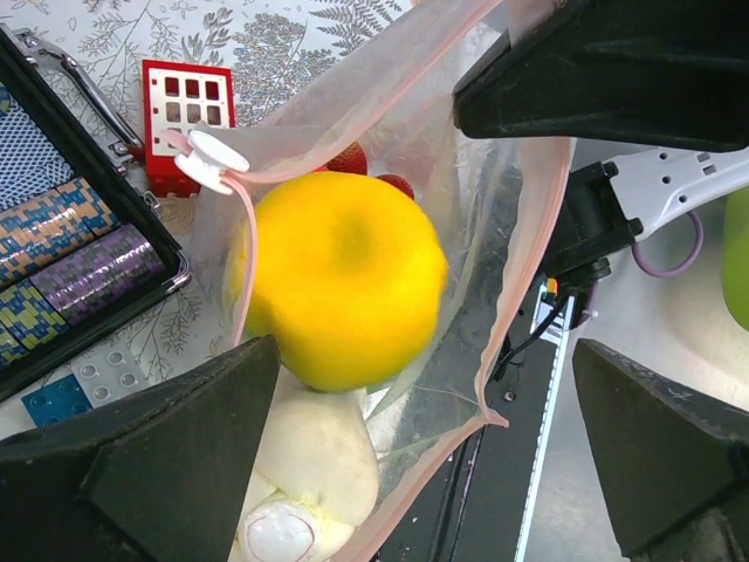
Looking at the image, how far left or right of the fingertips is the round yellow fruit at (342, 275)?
Left: 2.4 cm.

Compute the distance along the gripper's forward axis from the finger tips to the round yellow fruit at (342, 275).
1.6 cm.

